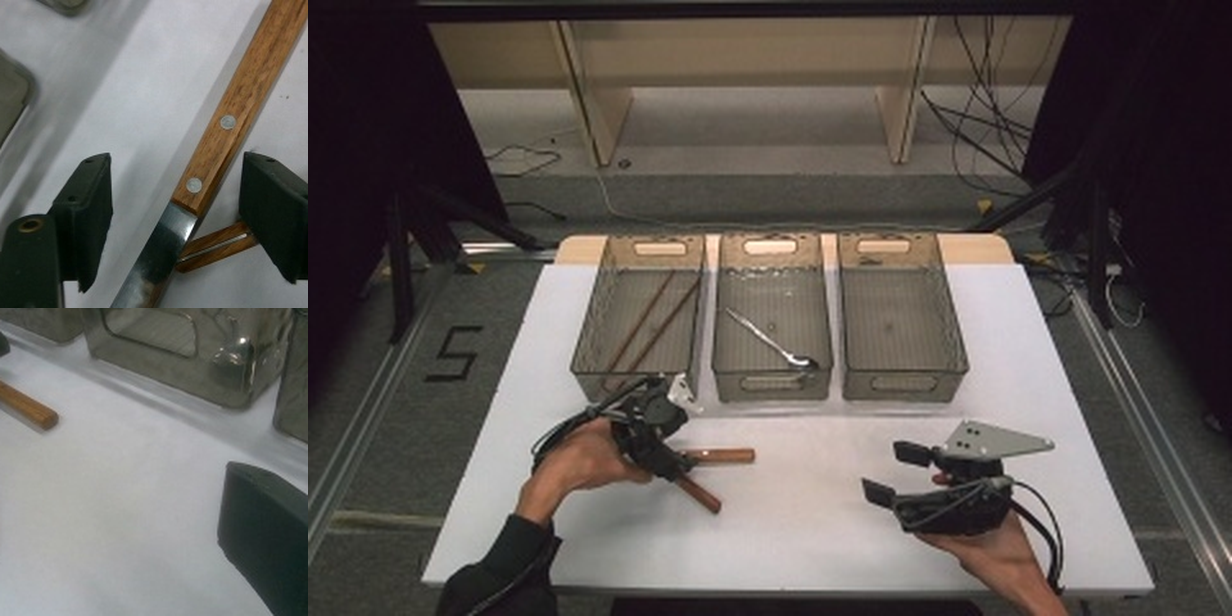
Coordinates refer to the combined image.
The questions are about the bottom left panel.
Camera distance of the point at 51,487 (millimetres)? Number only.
225

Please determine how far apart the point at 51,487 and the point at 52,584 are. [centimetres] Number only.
6.5

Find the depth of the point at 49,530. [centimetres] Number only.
20.3

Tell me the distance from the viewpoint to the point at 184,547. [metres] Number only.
0.194

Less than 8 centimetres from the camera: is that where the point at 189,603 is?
no

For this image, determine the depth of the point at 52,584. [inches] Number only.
7.2

